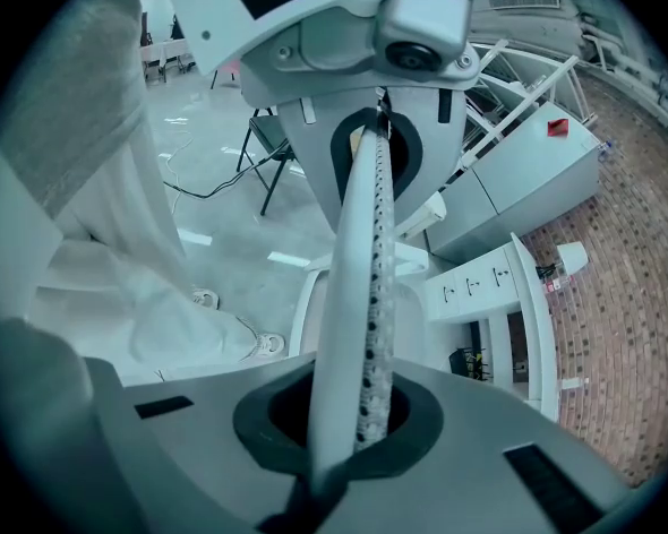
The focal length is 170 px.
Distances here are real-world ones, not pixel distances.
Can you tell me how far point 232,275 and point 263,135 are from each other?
72.2 centimetres

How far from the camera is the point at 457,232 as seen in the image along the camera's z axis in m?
1.135

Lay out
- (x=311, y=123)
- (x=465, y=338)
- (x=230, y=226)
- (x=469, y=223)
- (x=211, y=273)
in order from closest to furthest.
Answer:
(x=311, y=123)
(x=211, y=273)
(x=230, y=226)
(x=469, y=223)
(x=465, y=338)

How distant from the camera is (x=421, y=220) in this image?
112.3 centimetres

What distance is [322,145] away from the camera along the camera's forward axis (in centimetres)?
9.6

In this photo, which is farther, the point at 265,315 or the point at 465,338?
the point at 465,338

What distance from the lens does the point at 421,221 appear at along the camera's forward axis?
3.730ft

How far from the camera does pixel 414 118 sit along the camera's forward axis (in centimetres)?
7.1

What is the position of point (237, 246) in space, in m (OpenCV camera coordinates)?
(-0.526, -0.112, 0.858)

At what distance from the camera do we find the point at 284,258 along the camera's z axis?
0.928 m

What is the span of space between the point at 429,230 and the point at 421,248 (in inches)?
7.99

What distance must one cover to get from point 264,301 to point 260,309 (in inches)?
1.69

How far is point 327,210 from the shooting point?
0.410 feet

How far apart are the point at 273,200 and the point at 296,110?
107.0 cm

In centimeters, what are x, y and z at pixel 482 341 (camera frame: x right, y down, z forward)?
(131.8, 67.0, 114.2)

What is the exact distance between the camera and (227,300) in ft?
2.484

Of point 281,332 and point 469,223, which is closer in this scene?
point 281,332

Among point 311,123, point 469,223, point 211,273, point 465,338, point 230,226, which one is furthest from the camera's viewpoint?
point 465,338

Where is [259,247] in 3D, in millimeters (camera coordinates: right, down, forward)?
(-410, -109, 901)

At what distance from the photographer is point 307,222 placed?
1.061 m

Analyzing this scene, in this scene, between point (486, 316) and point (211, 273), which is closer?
point (211, 273)

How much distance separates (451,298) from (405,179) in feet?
3.959

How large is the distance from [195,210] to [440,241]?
5.891 ft
